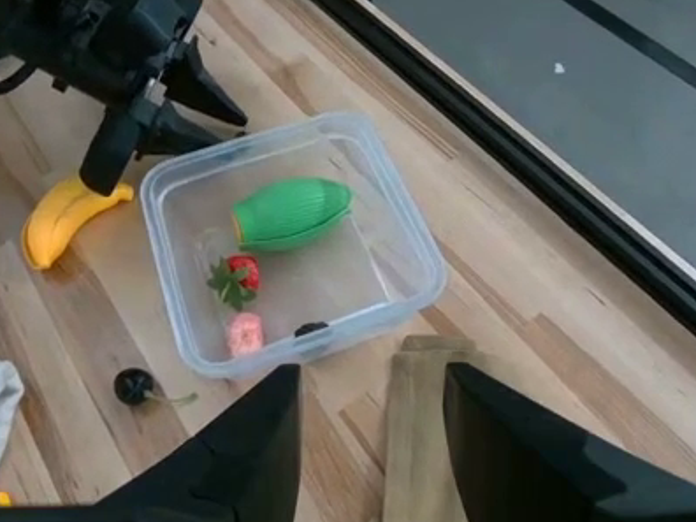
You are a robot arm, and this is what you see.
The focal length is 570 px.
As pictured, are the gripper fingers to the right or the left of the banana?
right
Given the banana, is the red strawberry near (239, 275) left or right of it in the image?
right
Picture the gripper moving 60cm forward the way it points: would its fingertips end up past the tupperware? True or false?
true
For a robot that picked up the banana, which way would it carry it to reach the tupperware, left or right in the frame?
right
